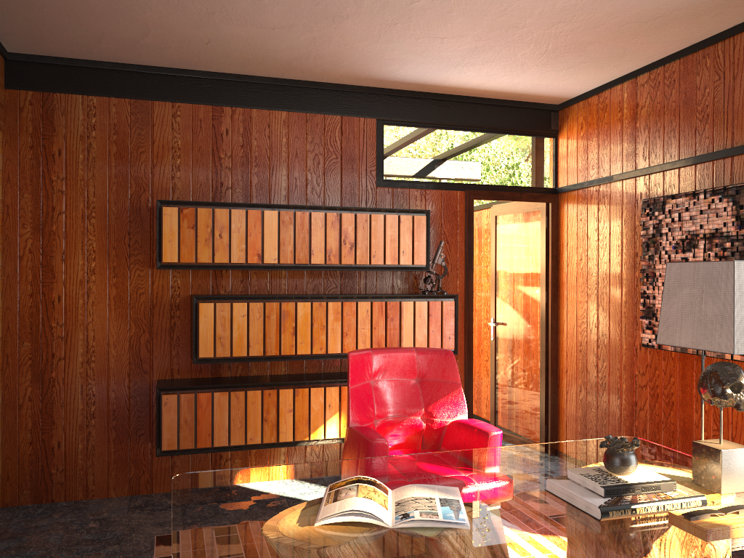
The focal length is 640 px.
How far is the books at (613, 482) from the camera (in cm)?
199.4
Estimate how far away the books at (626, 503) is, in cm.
197.7
